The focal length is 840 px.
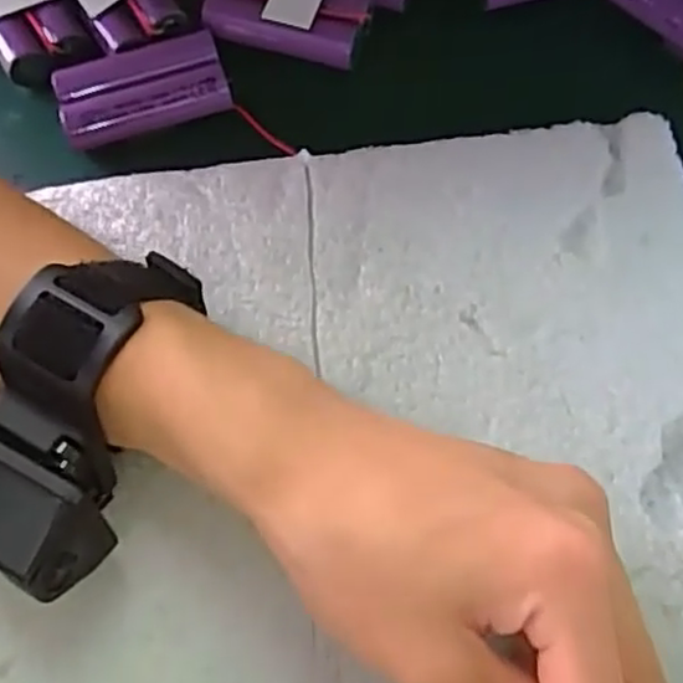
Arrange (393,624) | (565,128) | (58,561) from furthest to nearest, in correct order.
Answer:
1. (565,128)
2. (58,561)
3. (393,624)

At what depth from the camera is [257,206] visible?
12.40 inches

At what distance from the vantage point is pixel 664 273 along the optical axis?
0.302 meters

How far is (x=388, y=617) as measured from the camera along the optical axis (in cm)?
20.3

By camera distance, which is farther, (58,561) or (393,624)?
(58,561)

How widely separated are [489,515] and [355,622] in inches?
1.68

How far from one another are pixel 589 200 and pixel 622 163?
0.023m

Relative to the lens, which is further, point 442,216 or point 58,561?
point 442,216

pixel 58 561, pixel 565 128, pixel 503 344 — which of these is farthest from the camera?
pixel 565 128

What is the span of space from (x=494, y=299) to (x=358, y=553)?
12.7cm

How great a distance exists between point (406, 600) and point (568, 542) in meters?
0.040

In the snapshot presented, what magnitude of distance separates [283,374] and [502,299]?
100mm

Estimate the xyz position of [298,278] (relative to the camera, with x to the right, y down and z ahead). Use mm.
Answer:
(-15, -22, 301)

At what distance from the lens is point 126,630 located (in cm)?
25.9

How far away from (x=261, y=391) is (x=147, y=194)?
0.128 metres

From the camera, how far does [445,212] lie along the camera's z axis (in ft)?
1.032

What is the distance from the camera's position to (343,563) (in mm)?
205

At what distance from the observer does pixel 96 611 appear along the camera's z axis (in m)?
0.261

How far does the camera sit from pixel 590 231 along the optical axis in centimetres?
30.8

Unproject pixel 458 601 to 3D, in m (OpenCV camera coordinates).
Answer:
(0.028, 0.061, 0.199)

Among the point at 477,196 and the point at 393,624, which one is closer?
the point at 393,624

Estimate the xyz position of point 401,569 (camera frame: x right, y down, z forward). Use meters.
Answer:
(0.014, 0.054, 0.200)

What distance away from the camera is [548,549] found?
19.3 cm
